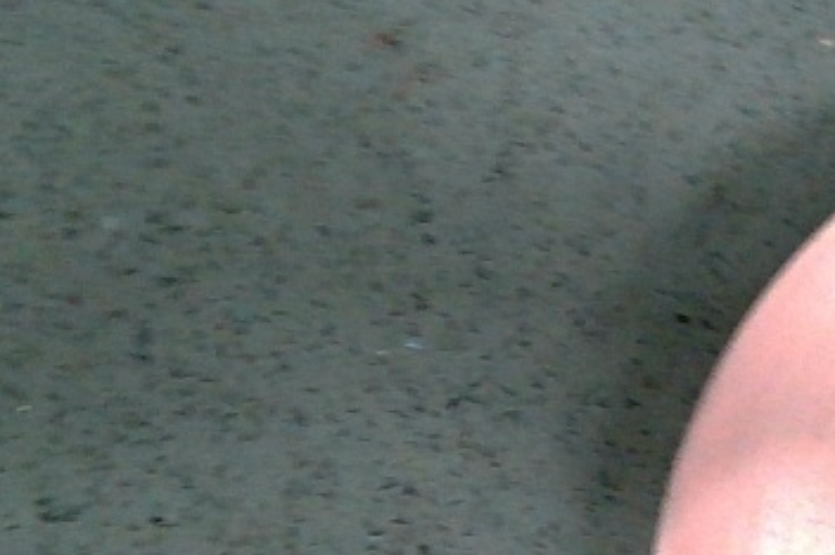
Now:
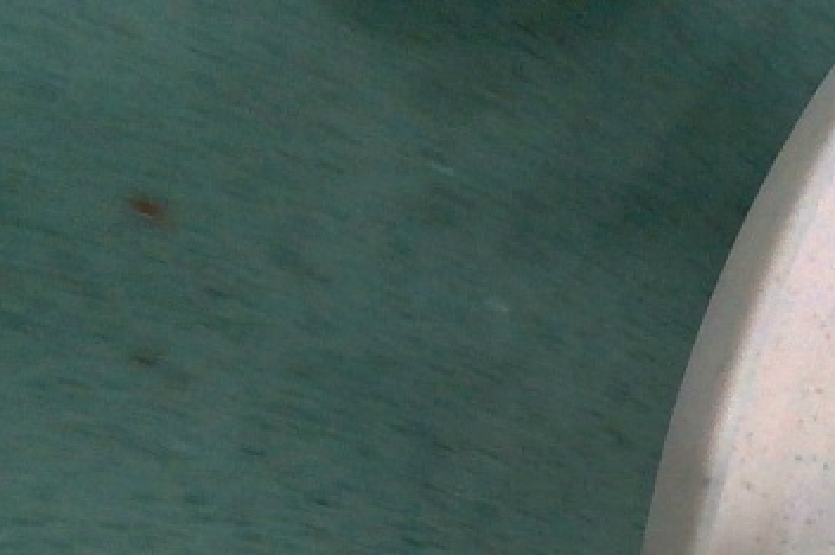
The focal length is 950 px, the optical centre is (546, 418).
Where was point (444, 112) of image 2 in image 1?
out of view
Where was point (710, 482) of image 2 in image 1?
moved
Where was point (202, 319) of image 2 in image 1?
[466, 4]
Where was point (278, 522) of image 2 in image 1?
[519, 261]
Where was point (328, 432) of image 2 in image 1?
[596, 164]
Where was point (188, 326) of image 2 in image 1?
[448, 10]
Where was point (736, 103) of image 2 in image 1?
out of view
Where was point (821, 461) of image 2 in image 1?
moved
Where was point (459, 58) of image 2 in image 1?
out of view
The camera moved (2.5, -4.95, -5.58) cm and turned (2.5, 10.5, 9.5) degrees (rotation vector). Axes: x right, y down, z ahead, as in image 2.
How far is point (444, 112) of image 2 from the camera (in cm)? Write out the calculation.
Match in image 1: out of view, so can't triangulate
Depth ≈ 29.3 cm
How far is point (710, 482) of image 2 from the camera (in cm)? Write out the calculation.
Match in image 1: it moved, so can't triangulate
Depth ≈ 8.3 cm
